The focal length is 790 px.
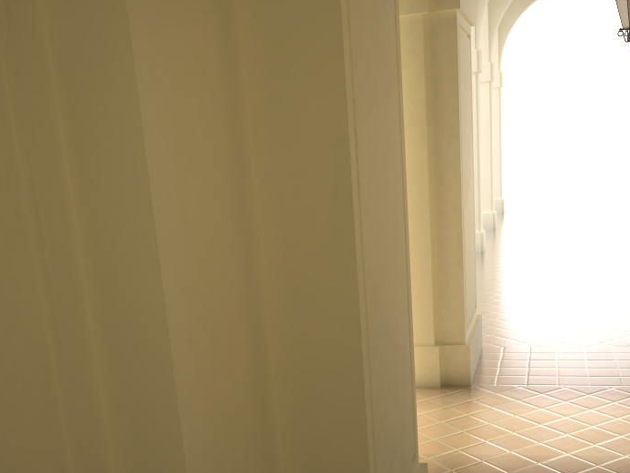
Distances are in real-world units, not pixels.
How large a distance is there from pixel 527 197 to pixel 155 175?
1071 inches

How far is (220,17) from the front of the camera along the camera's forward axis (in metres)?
3.37

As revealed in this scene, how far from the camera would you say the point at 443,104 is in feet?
25.6

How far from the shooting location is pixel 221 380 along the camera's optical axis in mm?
3163

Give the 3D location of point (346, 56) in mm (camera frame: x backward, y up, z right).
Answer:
(-3506, 742, 129)

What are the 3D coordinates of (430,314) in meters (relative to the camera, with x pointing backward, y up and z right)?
(-8.00, -0.78, 1.16)

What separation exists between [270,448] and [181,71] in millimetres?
1751

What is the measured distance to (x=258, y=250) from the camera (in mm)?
3658

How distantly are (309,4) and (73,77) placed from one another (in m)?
1.17

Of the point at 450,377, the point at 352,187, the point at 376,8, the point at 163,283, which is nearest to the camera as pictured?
the point at 163,283

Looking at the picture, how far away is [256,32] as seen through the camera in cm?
356

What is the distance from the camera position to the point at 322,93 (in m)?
3.51

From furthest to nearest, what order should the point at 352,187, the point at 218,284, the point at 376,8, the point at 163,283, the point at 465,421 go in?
the point at 465,421 → the point at 376,8 → the point at 352,187 → the point at 218,284 → the point at 163,283

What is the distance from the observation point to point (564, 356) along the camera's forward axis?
8.82m

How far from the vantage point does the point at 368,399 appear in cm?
369

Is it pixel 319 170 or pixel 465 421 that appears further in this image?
pixel 465 421

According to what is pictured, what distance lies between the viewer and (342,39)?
3.46 m

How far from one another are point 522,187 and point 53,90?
32.1 metres

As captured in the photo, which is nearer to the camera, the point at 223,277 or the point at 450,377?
the point at 223,277

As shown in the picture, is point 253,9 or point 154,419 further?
point 253,9

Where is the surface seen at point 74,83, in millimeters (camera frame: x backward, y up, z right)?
(-2718, 500, -794)

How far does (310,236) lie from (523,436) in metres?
3.82

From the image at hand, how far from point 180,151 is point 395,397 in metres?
2.07
